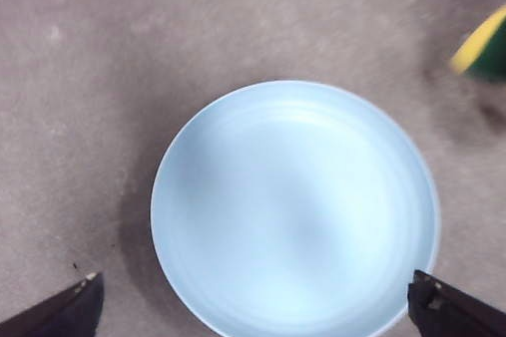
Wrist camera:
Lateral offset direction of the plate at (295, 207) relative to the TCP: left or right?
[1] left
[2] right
[2] right
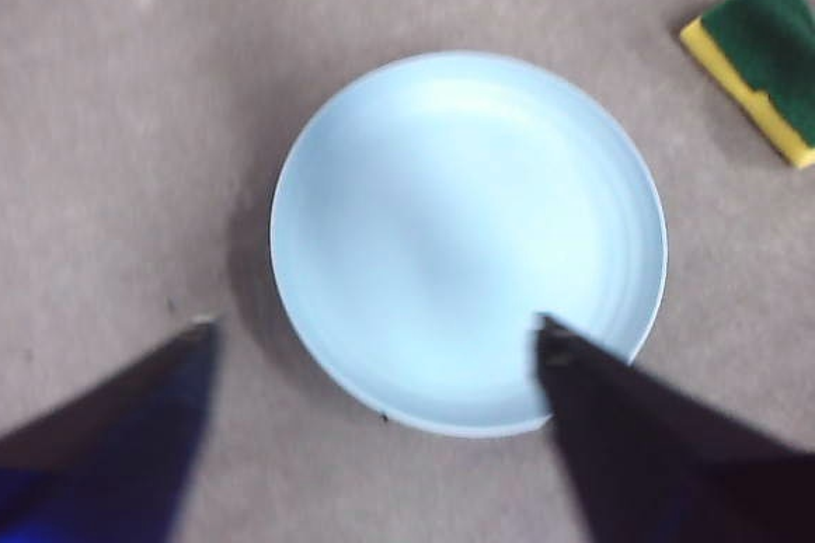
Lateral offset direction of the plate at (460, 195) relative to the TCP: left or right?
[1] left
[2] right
[2] right
